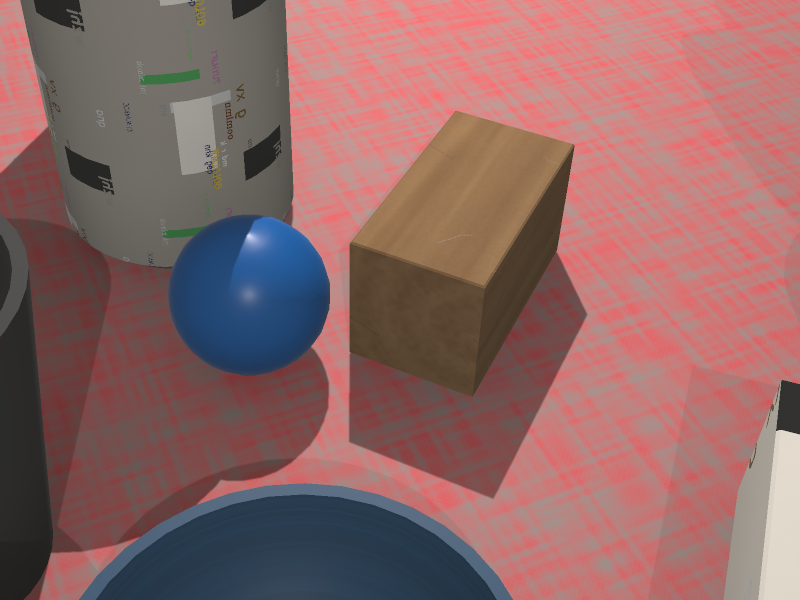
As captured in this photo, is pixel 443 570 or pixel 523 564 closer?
pixel 443 570

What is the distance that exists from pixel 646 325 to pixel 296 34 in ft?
0.643

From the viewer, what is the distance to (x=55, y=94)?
297 millimetres

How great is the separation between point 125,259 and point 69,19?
77 millimetres

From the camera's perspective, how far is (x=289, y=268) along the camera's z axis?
0.279 metres

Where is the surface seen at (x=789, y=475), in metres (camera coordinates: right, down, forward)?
(0.081, 0.036, 0.229)

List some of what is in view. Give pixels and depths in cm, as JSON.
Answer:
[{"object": "block", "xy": [457, 250], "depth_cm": 28.2}]

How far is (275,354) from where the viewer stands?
11.14 inches

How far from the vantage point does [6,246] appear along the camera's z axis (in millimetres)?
214

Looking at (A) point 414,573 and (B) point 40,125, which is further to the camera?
(B) point 40,125

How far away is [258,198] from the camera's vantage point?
325 mm

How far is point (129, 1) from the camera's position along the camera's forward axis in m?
0.268

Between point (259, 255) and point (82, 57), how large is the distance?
0.068 metres

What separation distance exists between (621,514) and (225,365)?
107 millimetres

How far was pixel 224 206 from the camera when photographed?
1.040ft

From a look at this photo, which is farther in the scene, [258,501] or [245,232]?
[245,232]

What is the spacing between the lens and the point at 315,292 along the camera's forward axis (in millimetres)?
285

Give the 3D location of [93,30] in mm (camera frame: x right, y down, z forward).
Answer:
(-76, -67, 274)
